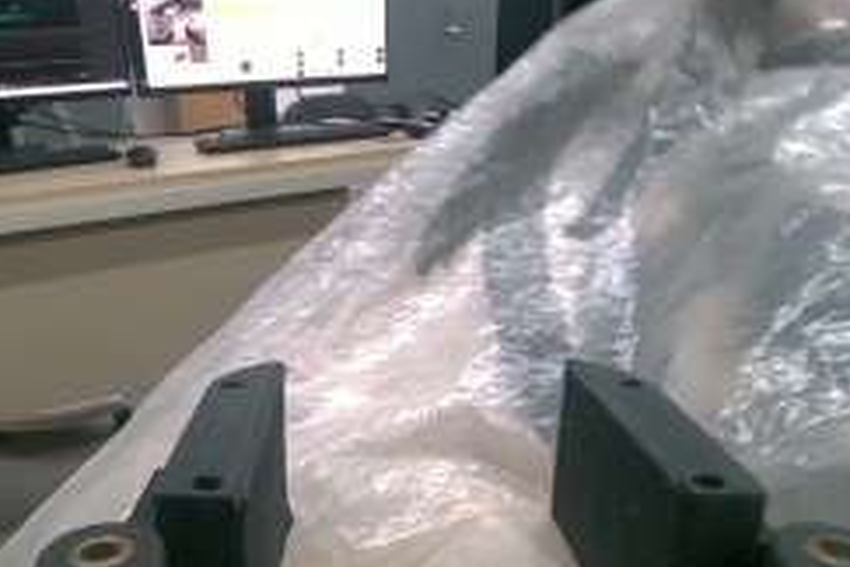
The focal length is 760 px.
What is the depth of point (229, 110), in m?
2.07
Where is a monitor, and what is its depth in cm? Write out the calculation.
Position in the image: (250, 26)
Edge pixels: (134, 43), (383, 43)
Apparent span = 383 - 134 = 249 px
True span ≈ 57.4 cm
Distance = focal length × true span / apparent span = 760 × 57.4 / 249 = 175.2 cm
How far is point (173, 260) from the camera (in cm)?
142.9
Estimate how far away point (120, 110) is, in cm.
205.1
